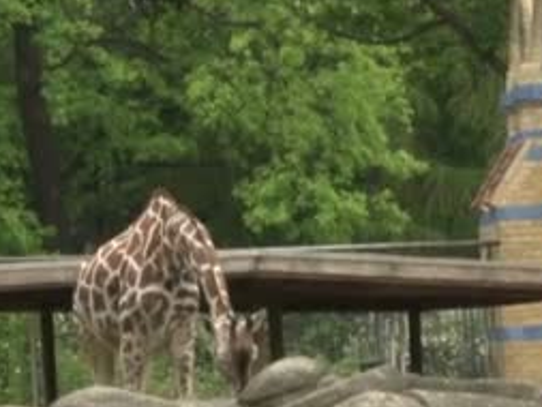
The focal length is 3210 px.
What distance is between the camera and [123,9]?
45974 millimetres

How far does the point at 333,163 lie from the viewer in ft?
139

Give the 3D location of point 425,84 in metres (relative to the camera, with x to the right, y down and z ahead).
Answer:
(2.65, -2.04, 55.22)

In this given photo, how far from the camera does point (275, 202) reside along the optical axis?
42067 mm

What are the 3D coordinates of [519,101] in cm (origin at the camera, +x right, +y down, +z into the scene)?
(288, -118, 3724)

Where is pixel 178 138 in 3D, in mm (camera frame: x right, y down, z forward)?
(-1369, -972, 47924)

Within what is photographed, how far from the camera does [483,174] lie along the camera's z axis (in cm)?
5718

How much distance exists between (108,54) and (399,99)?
406 centimetres

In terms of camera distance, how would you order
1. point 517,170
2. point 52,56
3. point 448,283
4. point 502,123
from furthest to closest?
point 502,123 > point 52,56 > point 517,170 > point 448,283

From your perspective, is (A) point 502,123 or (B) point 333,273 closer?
(B) point 333,273

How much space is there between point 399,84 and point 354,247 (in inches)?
279

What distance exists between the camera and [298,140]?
41.9 metres

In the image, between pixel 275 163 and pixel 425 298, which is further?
pixel 275 163

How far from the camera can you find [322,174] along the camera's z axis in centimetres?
4205

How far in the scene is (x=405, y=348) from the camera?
132 feet

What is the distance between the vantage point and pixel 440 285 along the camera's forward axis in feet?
85.8

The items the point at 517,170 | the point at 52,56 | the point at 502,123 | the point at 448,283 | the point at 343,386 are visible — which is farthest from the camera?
the point at 502,123

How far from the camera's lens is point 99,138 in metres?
48.2

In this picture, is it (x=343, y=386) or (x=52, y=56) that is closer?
(x=343, y=386)

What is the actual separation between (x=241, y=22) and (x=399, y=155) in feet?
11.3

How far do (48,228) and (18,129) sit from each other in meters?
2.19

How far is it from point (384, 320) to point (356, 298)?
10.9 meters

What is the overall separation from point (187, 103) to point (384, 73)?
270cm
